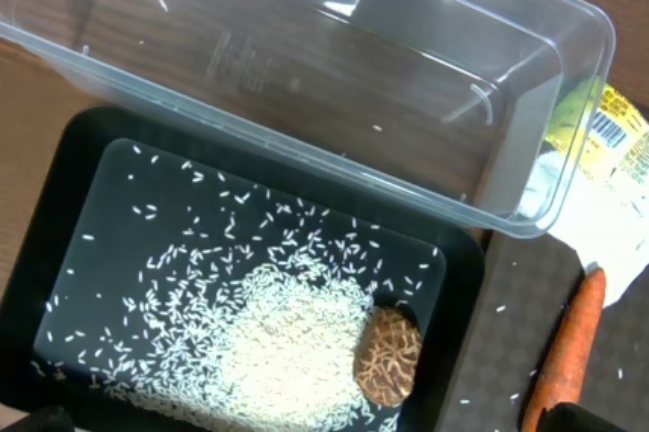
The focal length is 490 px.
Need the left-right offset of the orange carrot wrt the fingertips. right: 17.5 cm
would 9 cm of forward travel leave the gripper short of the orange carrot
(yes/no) yes
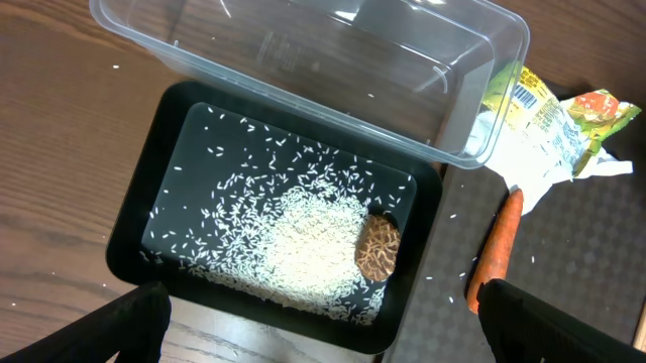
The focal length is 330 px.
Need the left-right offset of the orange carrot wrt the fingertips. right: 17.5 cm
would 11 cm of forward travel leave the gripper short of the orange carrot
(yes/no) yes
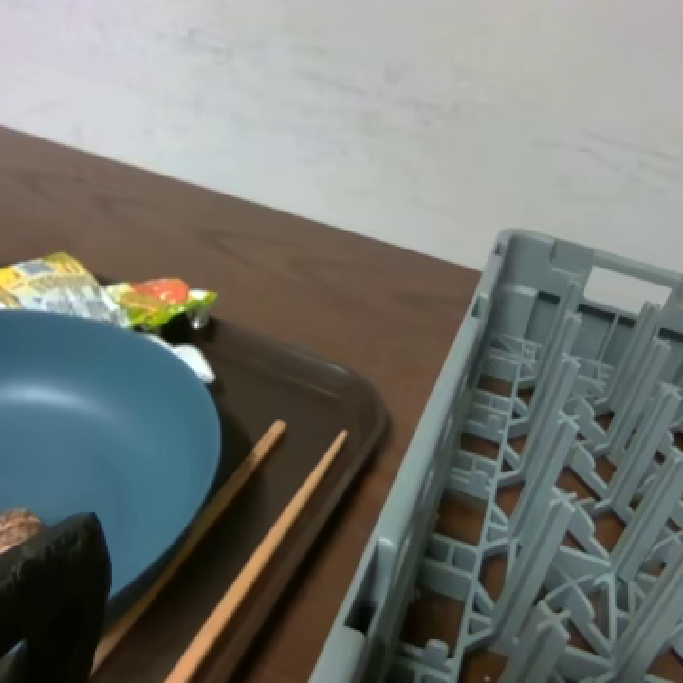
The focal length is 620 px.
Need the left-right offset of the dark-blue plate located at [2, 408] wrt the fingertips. left: 21.8 cm
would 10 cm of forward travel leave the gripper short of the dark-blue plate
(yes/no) yes
